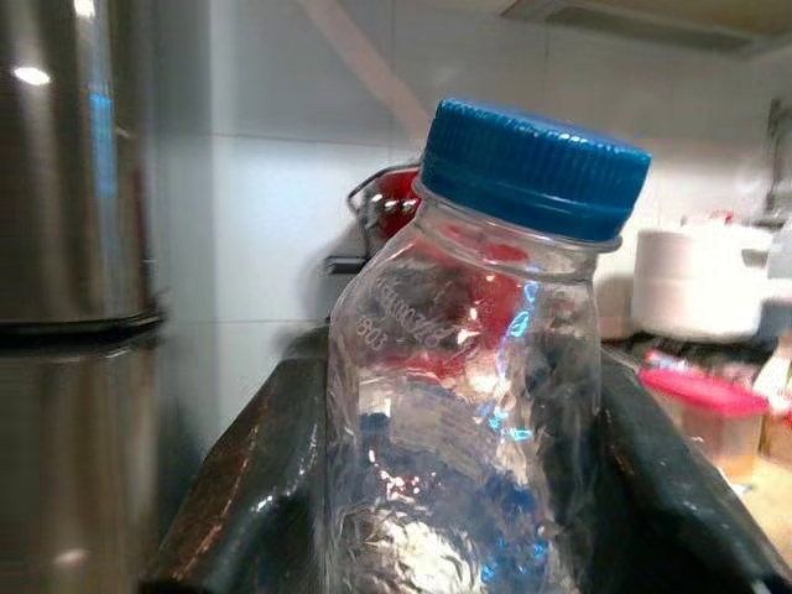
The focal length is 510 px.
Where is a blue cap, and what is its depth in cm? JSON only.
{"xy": [531, 165], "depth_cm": 6.1}
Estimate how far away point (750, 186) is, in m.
1.070
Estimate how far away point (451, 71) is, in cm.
84.2
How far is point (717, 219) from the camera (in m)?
0.827
